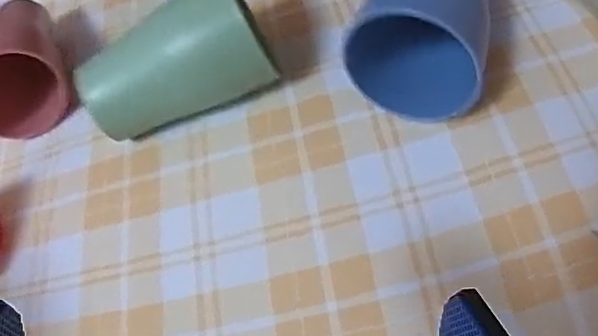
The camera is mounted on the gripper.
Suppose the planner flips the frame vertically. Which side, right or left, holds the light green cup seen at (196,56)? Left
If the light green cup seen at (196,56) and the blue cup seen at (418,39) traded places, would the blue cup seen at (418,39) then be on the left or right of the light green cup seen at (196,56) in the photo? Left
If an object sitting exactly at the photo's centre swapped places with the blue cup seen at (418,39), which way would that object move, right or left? Right
